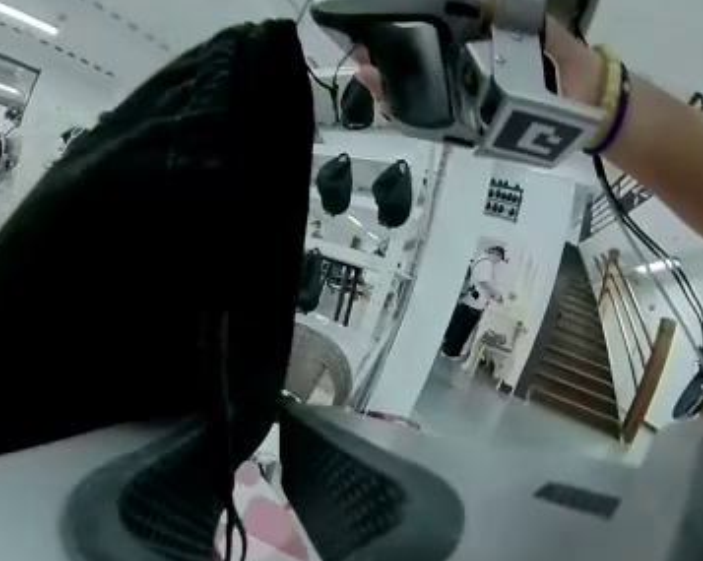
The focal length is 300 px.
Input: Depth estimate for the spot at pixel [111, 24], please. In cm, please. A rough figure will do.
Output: It's 183 cm away.
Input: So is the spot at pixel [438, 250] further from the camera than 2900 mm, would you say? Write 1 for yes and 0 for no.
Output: 0
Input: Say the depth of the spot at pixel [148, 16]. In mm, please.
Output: The spot at pixel [148, 16] sits about 1889 mm away.
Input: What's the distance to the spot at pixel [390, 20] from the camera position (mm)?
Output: Somewhere near 157 mm.
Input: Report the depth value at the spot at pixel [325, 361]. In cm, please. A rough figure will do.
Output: Maybe 113 cm.
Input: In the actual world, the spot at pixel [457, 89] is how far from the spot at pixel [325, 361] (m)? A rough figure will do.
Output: My estimate is 1.06 m.
